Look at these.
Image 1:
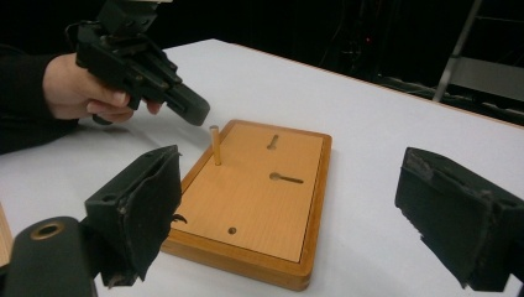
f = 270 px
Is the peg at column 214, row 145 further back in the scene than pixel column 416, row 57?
No

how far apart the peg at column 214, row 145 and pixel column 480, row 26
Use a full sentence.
The actual distance between the peg at column 214, row 145 and pixel column 480, row 26 is close to 170.6 centimetres.

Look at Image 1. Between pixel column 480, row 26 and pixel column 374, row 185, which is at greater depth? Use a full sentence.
When pixel column 480, row 26 and pixel column 374, row 185 are compared by camera distance, the farther is pixel column 480, row 26.

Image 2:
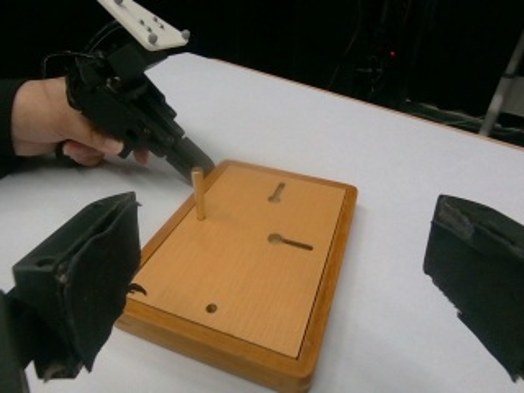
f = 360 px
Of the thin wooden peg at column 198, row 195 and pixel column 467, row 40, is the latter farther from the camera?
Yes

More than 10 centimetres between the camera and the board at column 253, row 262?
Yes

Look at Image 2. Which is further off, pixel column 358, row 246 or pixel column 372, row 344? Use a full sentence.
Of pixel column 358, row 246 and pixel column 372, row 344, the one sitting further away is pixel column 358, row 246.

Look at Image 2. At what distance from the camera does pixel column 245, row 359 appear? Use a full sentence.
Pixel column 245, row 359 lies at roughly 17.2 centimetres from the camera.

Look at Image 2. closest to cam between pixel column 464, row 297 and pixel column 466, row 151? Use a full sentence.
Comparing pixel column 464, row 297 and pixel column 466, row 151, the smaller distance from the camera belongs to pixel column 464, row 297.

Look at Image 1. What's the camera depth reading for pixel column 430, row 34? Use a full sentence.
Pixel column 430, row 34 appears at a camera distance of 151.6 centimetres.

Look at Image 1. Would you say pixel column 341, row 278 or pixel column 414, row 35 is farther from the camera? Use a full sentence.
Depth comparison of pixel column 341, row 278 and pixel column 414, row 35: the farther is pixel column 414, row 35.

